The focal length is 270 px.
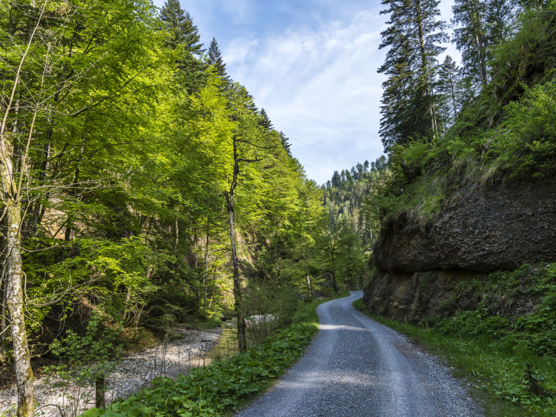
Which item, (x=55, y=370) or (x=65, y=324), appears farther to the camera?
(x=65, y=324)

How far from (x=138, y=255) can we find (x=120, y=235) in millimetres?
5460

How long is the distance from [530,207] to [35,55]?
16299mm

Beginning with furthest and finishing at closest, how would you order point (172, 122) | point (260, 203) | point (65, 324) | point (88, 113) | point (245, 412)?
point (260, 203) → point (172, 122) → point (65, 324) → point (88, 113) → point (245, 412)

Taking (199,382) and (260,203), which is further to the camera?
(260,203)

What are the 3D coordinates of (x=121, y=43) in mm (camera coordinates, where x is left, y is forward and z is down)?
(5043, 8637, -5301)

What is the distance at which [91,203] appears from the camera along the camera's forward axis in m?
10.0

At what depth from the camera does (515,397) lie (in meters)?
5.46

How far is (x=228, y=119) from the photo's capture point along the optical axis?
1970 centimetres

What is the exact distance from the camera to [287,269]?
24.2 meters

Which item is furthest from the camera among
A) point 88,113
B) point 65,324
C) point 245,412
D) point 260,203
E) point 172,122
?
point 260,203

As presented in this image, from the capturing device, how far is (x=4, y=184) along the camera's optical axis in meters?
4.16

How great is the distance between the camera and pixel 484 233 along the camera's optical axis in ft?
35.6

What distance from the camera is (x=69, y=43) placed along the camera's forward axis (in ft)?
31.7

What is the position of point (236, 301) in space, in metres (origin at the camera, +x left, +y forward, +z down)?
(1.71, 11.07, 3.78)

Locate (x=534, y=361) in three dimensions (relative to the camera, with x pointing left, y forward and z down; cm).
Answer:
(-624, 692, 374)

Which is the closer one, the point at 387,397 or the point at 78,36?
the point at 387,397

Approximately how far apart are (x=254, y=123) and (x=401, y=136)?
13.2 metres

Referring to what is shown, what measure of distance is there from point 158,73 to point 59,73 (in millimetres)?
4921

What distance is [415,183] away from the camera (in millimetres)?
17657

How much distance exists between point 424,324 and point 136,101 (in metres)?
15.4

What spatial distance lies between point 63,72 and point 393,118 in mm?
24423

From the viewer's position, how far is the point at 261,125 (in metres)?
38.8
